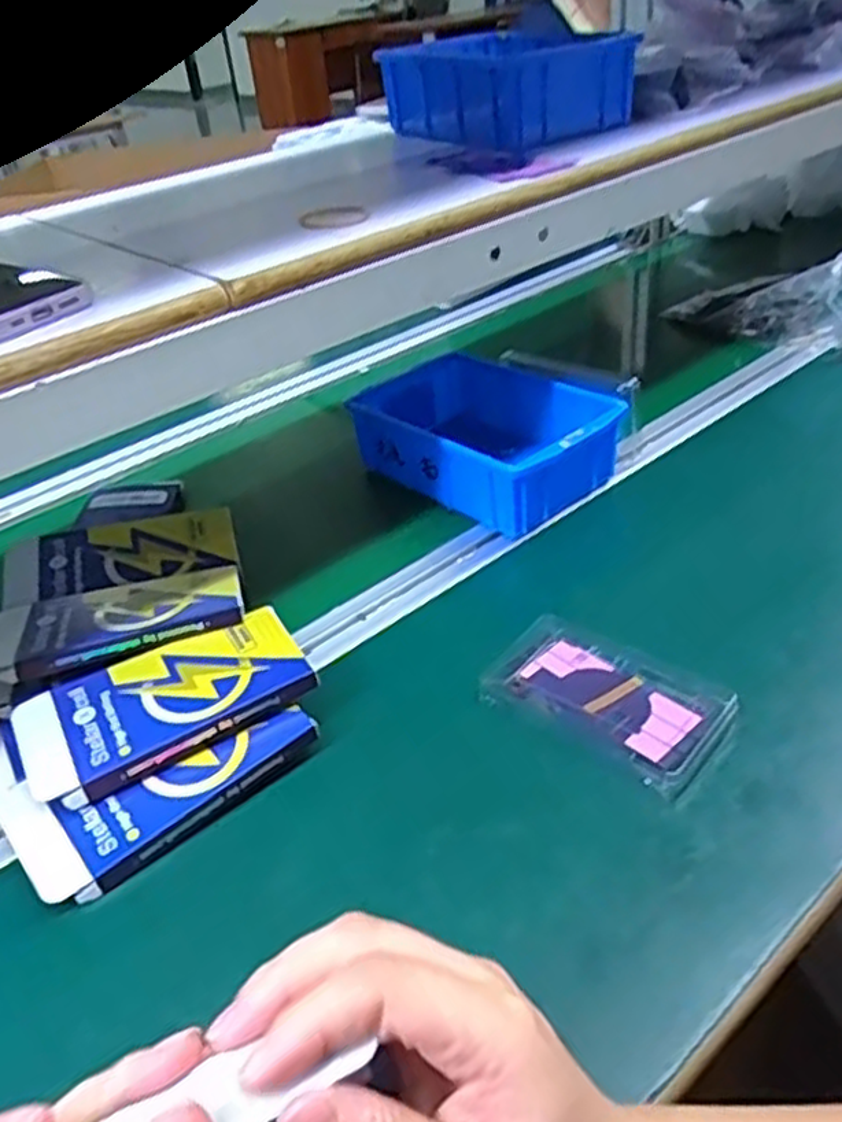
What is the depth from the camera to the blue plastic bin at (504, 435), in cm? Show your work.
Opposite edges: (348, 403), (609, 478)
Actual span across the view ≈ 22.5 cm
Span in the image = √((609 - 348)² + (478 - 403)²) = 272 px
Focal length ≈ 880 px
Depth = focal length × actual span / span in the image = 880 × 22.5 / 272 = 72.8 cm
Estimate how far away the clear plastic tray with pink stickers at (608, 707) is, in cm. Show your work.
Opposite edges: (511, 644), (713, 752)
Actual span across the view ≈ 13.1 cm
Span in the image = √((713 - 511)² + (752 - 644)²) = 229 px
Depth = focal length × actual span / span in the image = 880 × 13.1 / 229 = 50.3 cm
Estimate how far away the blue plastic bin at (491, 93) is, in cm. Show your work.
Opposite edges: (384, 91), (633, 91)
Actual span across the view ≈ 20.6 cm
Span in the image = 633 - 384 = 249 px
Depth = focal length × actual span / span in the image = 880 × 20.6 / 249 = 72.8 cm
